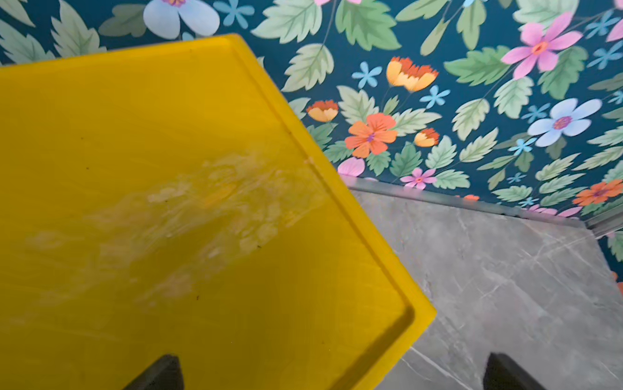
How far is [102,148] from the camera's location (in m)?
0.158

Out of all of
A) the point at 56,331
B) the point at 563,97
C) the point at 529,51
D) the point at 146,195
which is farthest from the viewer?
the point at 563,97

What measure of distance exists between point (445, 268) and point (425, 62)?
0.283 metres

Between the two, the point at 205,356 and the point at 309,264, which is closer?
the point at 205,356

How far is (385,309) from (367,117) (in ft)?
0.964

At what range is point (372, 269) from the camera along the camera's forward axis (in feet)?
0.529

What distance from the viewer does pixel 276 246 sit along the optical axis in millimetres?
155

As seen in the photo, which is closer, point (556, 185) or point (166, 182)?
point (166, 182)

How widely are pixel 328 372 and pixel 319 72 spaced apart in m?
0.295

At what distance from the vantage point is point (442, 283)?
1.473 ft

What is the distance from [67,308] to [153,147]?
7.3cm

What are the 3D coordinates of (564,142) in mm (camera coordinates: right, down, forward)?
(390, -75, 449)

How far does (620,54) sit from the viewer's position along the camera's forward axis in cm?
32.9

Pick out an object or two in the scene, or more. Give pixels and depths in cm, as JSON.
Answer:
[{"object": "drawer", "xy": [50, 142], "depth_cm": 15.3}]

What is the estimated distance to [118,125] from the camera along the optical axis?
165 millimetres

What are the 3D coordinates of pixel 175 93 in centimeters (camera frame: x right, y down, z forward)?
(-7.5, -5.3, 18.2)

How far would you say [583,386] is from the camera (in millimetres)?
438

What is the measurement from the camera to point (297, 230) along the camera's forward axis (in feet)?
0.528
